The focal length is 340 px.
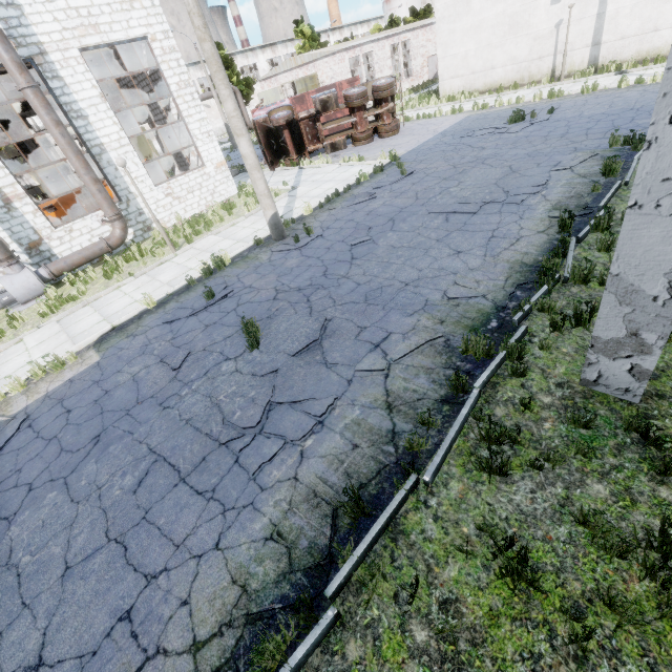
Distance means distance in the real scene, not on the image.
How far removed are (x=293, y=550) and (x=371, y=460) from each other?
1.34 meters

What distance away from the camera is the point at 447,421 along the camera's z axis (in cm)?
443

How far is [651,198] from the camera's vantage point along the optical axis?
9.25 ft

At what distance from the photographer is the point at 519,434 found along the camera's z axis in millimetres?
3957

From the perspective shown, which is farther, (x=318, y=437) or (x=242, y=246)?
(x=242, y=246)

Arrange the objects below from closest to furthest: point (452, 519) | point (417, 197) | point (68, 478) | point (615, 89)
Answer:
point (452, 519), point (68, 478), point (417, 197), point (615, 89)

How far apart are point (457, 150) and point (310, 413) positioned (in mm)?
13829

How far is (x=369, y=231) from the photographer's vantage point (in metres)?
9.92

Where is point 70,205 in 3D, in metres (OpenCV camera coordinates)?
(-12.62, -6.22, 16.00)

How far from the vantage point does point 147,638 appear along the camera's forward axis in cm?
341

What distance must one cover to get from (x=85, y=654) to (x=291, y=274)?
7.57 meters

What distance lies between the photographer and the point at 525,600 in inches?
115

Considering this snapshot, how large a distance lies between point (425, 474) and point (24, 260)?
670 inches

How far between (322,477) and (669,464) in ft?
11.7

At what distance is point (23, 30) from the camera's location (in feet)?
38.3

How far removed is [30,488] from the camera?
5.42 m

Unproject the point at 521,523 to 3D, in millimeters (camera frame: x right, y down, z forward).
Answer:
(1849, 1870, 3352)

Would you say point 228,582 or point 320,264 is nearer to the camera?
point 228,582

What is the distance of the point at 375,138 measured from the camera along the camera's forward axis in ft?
68.3

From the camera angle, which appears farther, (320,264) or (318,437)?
(320,264)

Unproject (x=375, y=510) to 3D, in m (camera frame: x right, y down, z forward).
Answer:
(0.42, 1.86, 3.57)

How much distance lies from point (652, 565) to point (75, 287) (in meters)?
16.8

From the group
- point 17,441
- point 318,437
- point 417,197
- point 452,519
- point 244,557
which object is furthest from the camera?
point 417,197
